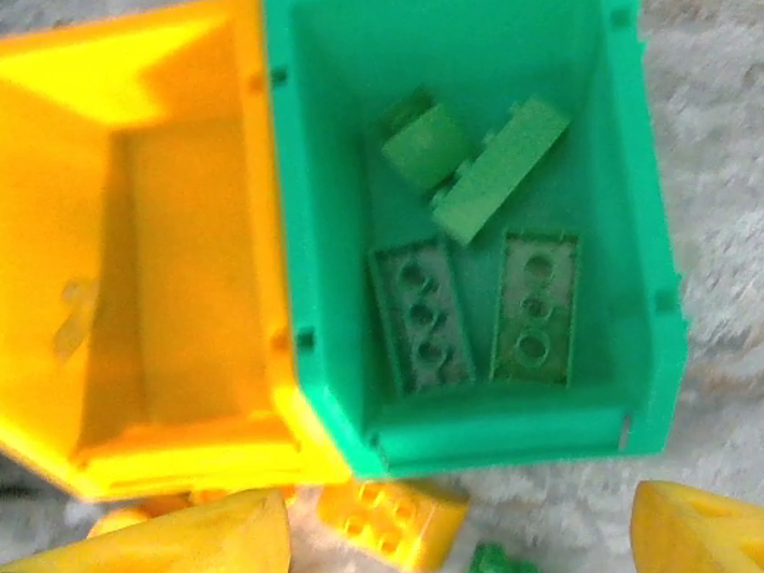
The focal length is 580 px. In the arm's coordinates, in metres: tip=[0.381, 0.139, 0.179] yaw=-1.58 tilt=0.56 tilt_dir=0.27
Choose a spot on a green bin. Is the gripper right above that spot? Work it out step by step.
Green bin: pixel (497, 440)
Where the gripper would land: (513, 421)
Gap right in the image: about -0.006 m
Gap up in the image: about -0.007 m
Image right, in the arm's axes = (cos(yaw), sin(yaw)) = (cos(-1.58), sin(-1.58)) = (-0.009, -1.000)
Image up, in the arm's axes = (-sin(yaw), cos(yaw)) = (1.000, -0.009)
Move = gap right * image right + gap up * image up = -0.006 * (-0.009, -1.000) + (-0.007) * (1.000, -0.009) = (-0.007, 0.006) m
Target = tip + move = (0.381, 0.139) + (-0.007, 0.006) = (0.374, 0.145) m
Length of the move = sqrt((-0.007)^2 + 0.006^2) = 0.009 m
Lined up (within 0.02 m)? 0.009 < 0.02, so yes
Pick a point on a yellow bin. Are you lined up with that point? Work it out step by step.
Yellow bin: pixel (159, 266)
Where the gripper would land: (513, 421)
Gap right in the image: about -0.172 m
Gap up in the image: about 0.069 m
Image right, in the arm's axes = (cos(yaw), sin(yaw)) = (cos(-1.58), sin(-1.58)) = (-0.009, -1.000)
Image up, in the arm's axes = (-sin(yaw), cos(yaw)) = (1.000, -0.009)
Move = gap right * image right + gap up * image up = -0.172 * (-0.009, -1.000) + 0.069 * (1.000, -0.009) = (0.071, 0.171) m
Target = tip + move = (0.381, 0.139) + (0.071, 0.171) = (0.452, 0.310) m
Length of the move = sqrt(0.071^2 + 0.171^2) = 0.185 m
Lined up (within 0.02 m)? 0.185 >= 0.02, so no
